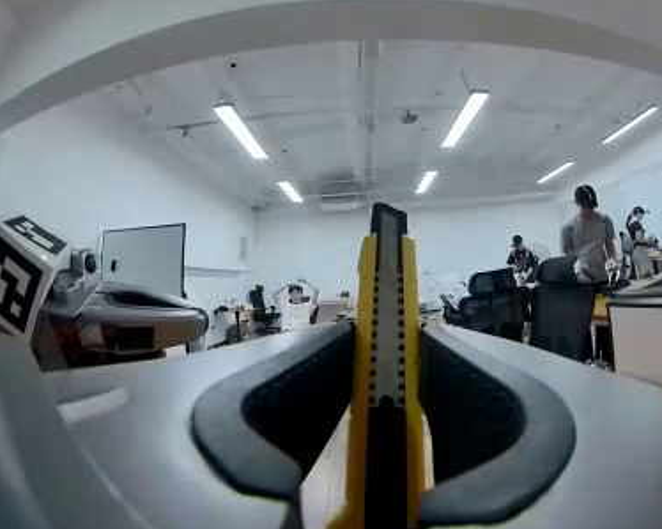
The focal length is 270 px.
Question: Given the spot at x=400, y=73 and the spot at x=202, y=248, return the one closer to the camera. Answer in JSON.
Answer: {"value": "spot at x=400, y=73"}

Question: Okay, the spot at x=151, y=266 versus the spot at x=206, y=130: which one's closer to the camera? Answer in JSON.
Answer: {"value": "spot at x=151, y=266"}

Question: The spot at x=492, y=29 closer than the spot at x=261, y=105? Answer in JSON.
Answer: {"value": true}

Question: Straight-line distance, the spot at x=492, y=29 to the spot at x=202, y=248 (feet)? Answer in JSON.
Answer: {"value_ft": 17.4}

Question: Give me the depth of the spot at x=609, y=230. [feet] Answer in JSON.
Answer: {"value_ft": 5.3}

Question: Give the 3D distance separating the spot at x=261, y=105 and the spot at x=609, y=230. [feet] Answer in JSON.
Answer: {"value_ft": 14.3}

